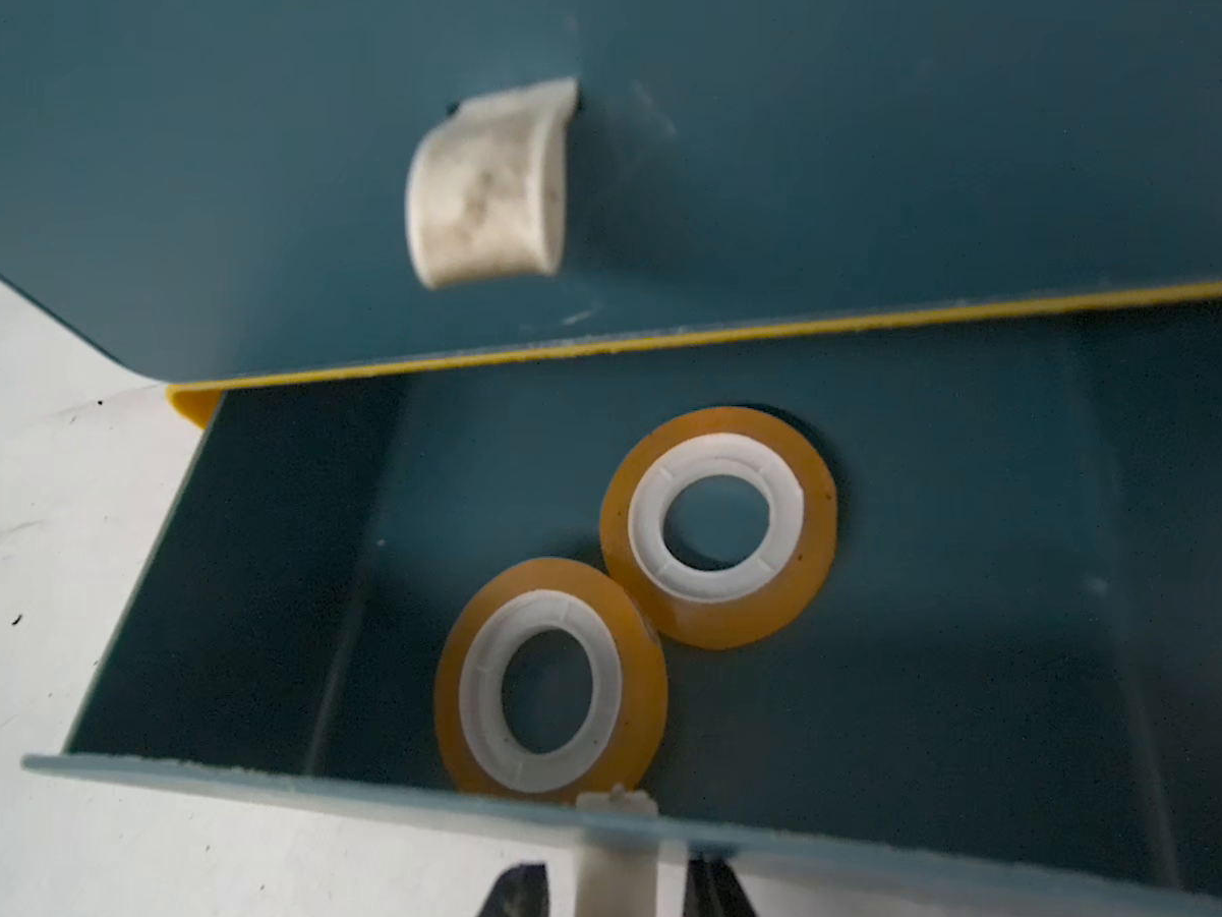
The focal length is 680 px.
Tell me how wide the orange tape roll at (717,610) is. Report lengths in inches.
2.1 inches
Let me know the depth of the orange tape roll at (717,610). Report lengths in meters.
0.152 meters
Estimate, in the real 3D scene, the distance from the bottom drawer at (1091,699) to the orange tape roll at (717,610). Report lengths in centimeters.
7.3 centimeters
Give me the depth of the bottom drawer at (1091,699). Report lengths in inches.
5.2 inches
